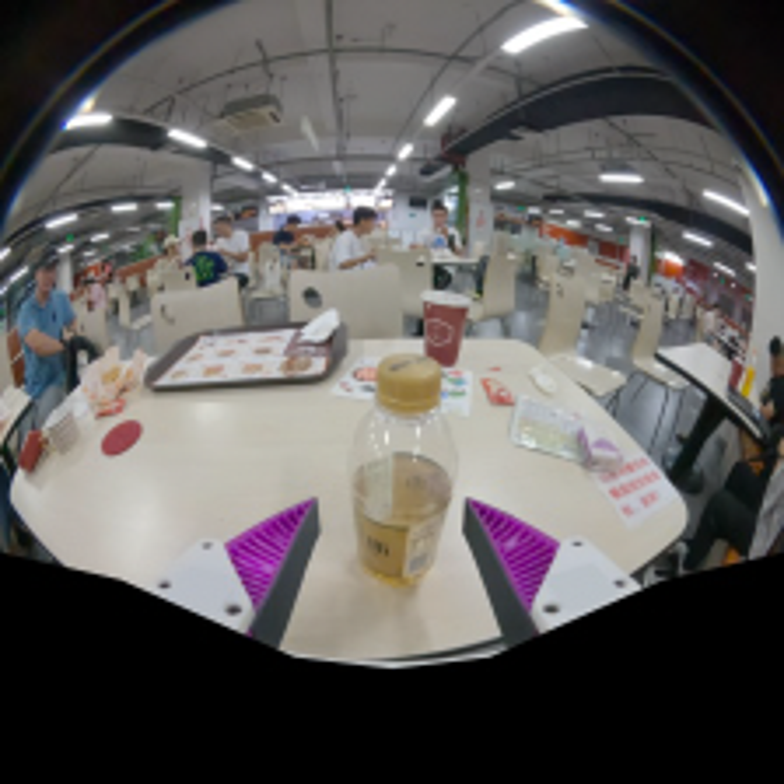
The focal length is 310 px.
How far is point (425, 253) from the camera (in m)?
1.674
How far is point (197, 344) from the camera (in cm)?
63.1
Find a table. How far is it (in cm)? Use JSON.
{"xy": [211, 474], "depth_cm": 29.7}
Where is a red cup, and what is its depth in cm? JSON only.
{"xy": [442, 330], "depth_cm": 51.5}
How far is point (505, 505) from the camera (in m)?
0.278
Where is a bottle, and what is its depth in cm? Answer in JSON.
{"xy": [407, 481], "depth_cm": 13.5}
